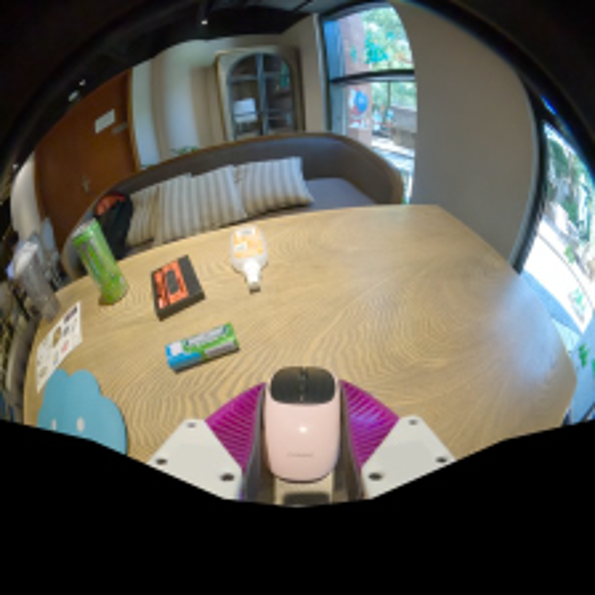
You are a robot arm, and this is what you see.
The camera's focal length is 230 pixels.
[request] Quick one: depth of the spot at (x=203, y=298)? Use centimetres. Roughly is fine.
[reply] 31
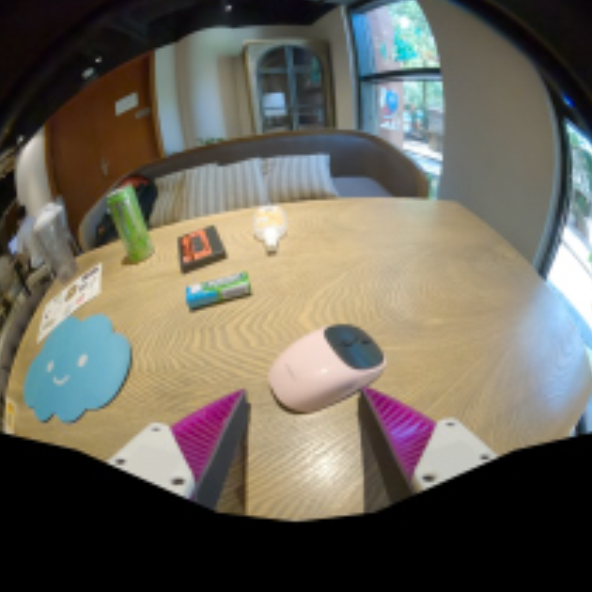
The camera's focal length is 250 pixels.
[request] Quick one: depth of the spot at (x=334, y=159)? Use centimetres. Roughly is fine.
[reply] 124
